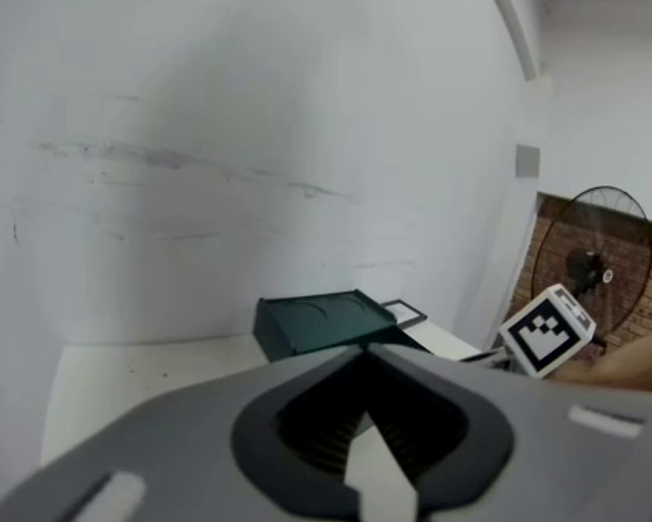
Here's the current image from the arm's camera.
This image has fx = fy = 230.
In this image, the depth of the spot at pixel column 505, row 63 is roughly 66.3 cm.
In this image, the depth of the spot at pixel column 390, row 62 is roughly 37.7 cm.
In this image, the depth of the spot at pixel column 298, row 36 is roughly 27.3 cm.
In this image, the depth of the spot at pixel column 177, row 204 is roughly 29.3 cm.
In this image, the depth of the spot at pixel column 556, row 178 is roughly 93.4 cm.
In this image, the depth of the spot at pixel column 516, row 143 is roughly 98.6 cm.
